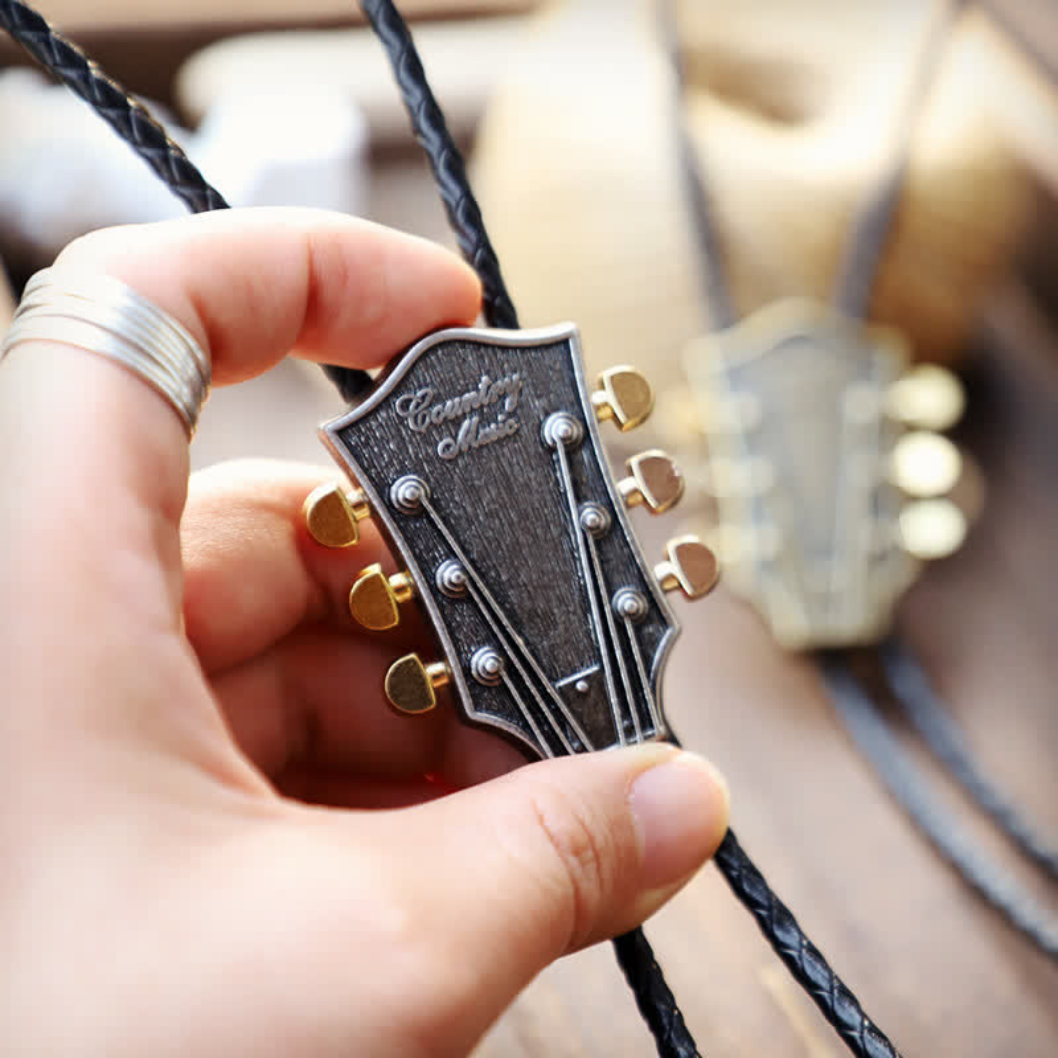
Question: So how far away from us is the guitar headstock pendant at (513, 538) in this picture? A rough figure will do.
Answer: 19 cm

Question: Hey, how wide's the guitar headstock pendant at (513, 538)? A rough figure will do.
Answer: 5 cm

